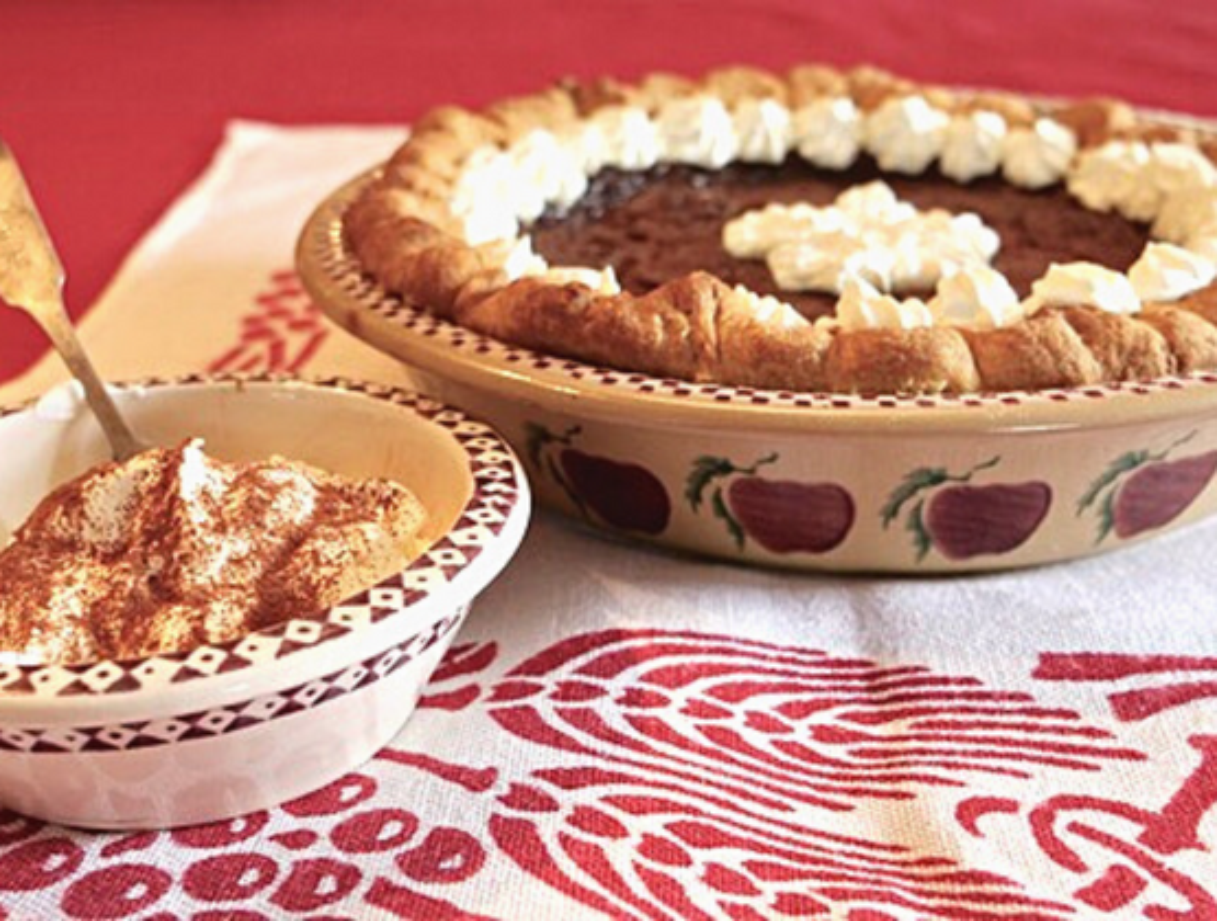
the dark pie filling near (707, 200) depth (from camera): 25.5 inches
